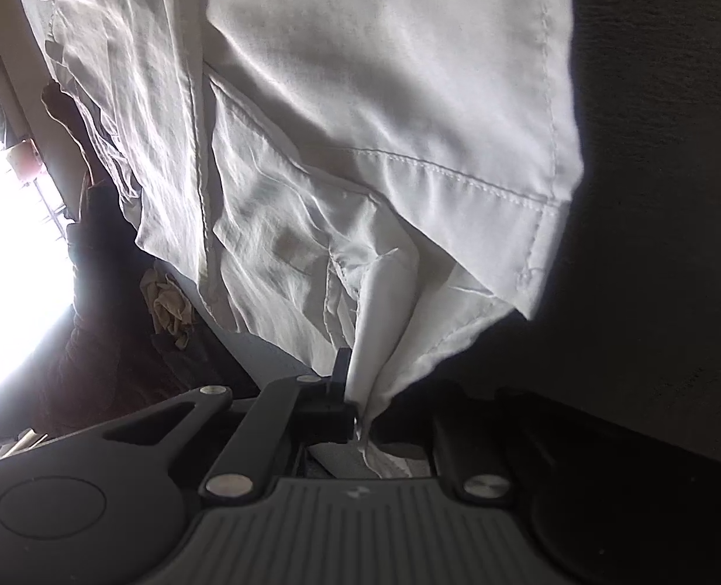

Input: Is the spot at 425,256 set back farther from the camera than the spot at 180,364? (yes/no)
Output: No
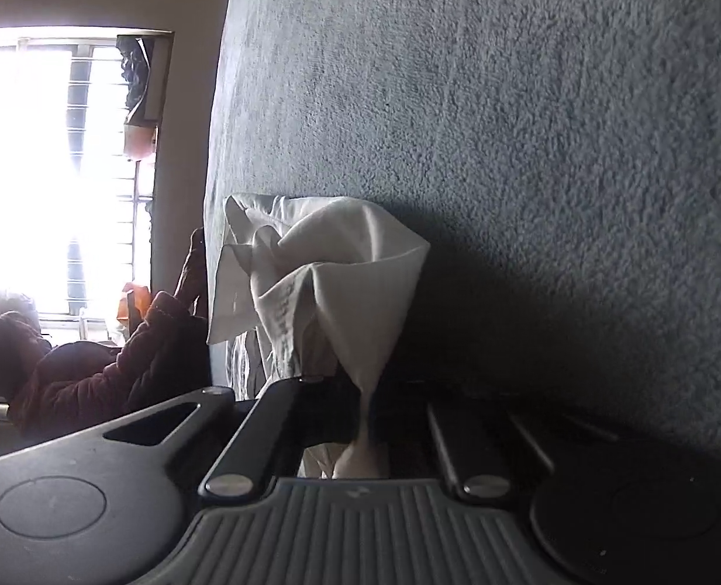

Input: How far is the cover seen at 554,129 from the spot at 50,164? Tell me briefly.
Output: approx 2423 millimetres
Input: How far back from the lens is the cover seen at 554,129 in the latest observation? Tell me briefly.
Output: That's 86 millimetres.
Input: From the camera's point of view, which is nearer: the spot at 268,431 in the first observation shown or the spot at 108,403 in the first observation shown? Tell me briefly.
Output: The spot at 268,431 in the first observation shown is nearer the lens.
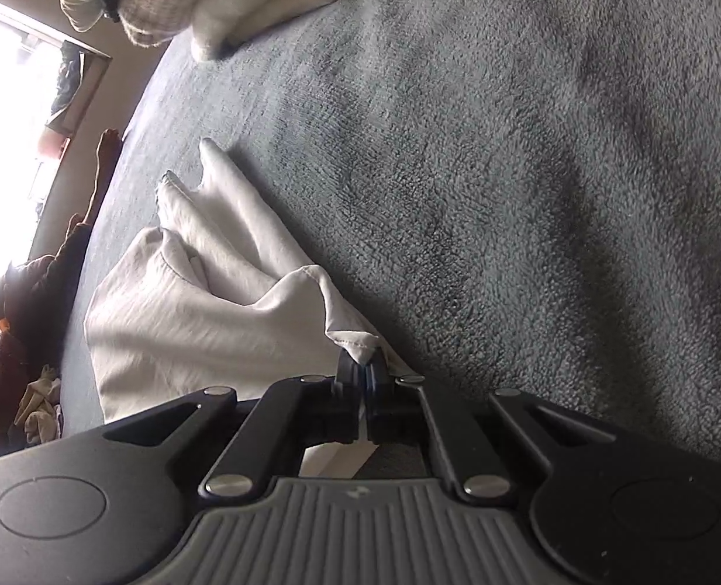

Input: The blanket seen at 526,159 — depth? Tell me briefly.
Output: I'd estimate 137 millimetres.
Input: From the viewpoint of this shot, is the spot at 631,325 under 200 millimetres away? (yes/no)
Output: Yes
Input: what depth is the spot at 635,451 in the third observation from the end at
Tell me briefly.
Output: That's 59 millimetres.
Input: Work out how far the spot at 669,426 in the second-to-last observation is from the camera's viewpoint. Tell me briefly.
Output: I'd estimate 65 millimetres.
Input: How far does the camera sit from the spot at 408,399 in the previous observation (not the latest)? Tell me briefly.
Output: Its depth is about 96 millimetres.
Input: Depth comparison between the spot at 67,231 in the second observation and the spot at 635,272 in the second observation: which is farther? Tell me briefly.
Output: The spot at 67,231 in the second observation, it's more distant.
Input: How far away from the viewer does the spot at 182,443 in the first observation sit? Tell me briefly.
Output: 66 millimetres, roughly.
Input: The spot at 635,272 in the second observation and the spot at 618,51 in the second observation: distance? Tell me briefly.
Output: roughly 44 millimetres
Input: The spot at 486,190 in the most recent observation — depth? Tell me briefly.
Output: About 146 millimetres.
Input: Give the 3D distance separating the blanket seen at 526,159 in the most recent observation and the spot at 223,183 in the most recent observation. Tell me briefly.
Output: Estimated: 179 millimetres.
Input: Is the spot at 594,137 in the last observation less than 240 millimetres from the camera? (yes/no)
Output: Yes
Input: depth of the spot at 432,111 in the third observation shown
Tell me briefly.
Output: About 175 millimetres.
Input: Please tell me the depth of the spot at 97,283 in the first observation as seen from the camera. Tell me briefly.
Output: It's about 806 millimetres away.
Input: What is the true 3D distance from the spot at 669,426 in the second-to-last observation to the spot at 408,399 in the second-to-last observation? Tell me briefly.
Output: 57 millimetres
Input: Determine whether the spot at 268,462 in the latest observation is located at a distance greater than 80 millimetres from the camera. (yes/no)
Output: No
